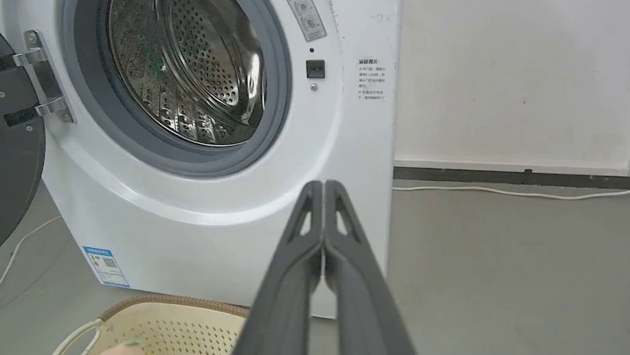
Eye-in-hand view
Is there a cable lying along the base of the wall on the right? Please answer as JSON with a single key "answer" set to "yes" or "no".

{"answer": "yes"}

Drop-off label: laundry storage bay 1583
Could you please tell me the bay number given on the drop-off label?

The bay number on the label is 1583.

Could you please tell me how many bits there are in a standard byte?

Eight bits

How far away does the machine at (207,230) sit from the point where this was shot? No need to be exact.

559 mm

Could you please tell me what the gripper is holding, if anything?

The gripper does not appear to be holding anything.

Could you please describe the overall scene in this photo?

A white front-loading washing machine stands on a grey floor with its round door open, showing a shiny metal drum. A cream-coloured basket with small holes sits in front of it, and a pale wall with a thin white cable along its base is on the right. The grey jaws of a gripper reach in from the bottom of the view.

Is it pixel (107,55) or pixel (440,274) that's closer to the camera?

pixel (107,55)

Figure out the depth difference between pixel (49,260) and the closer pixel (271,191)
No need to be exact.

350 mm

